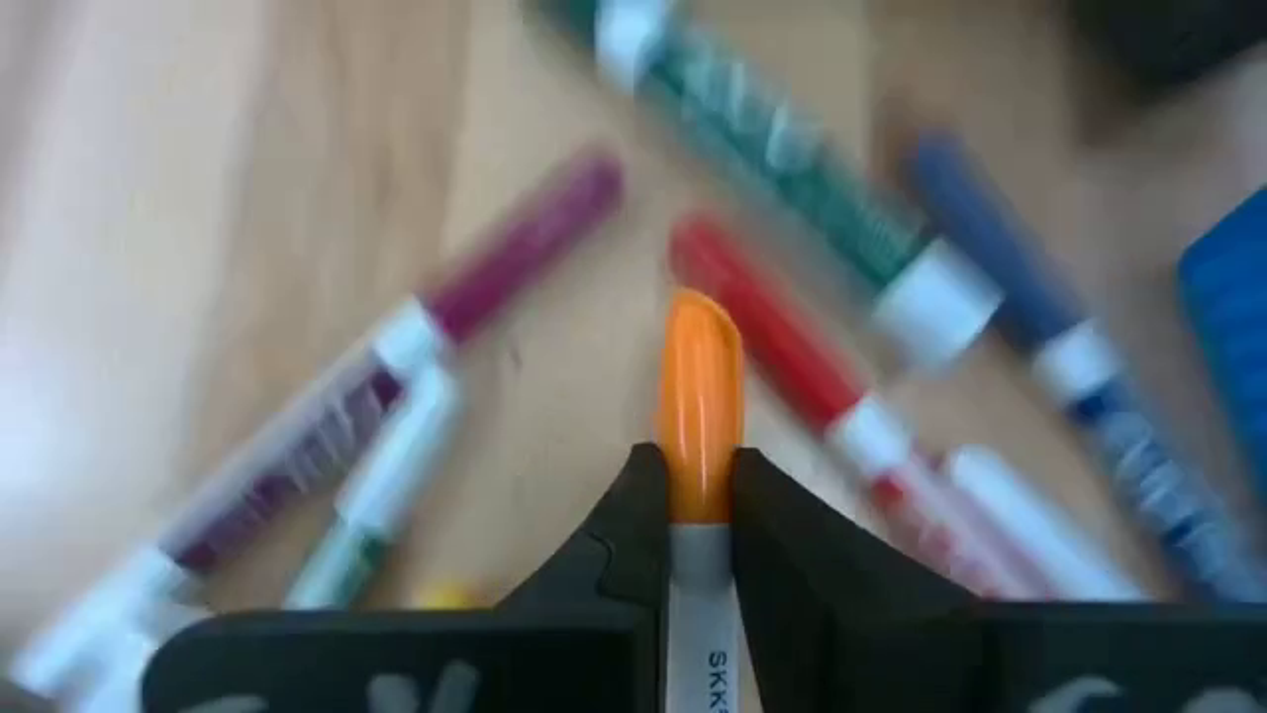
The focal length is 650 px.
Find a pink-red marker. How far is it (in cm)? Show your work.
Pixel: (860, 428)
Opposite edges: (823, 440), (876, 395)
Apparent size = sqrt((876 - 823)^2 + (440 - 395)^2) = 70 px
Real size ≈ 1.3 cm
Depth = focal length * real size / apparent size = 650 * 1.3 / 70 = 12.1 cm
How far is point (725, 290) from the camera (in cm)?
12.2
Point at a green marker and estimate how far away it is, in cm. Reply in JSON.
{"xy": [658, 56], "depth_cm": 12.2}
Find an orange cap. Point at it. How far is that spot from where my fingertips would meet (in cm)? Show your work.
Where the fingertips would meet: pixel (700, 471), depth ≈ 10.9 cm
Orange cap: pixel (701, 377), depth ≈ 10.2 cm
Forward = object depth - fingertip depth = 10.2 - 10.9 = -0.7 cm
Right of the fingertips ≈ 0.0 cm
Down from the fingertips ≈ -1.6 cm
Distance = sqrt(forward^2 + right^2 + down^2) = sqrt((-0.7)^2 + 0.0^2 + (-1.6)^2) = 1.7 cm
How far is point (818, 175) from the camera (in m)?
0.12
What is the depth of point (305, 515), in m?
0.12
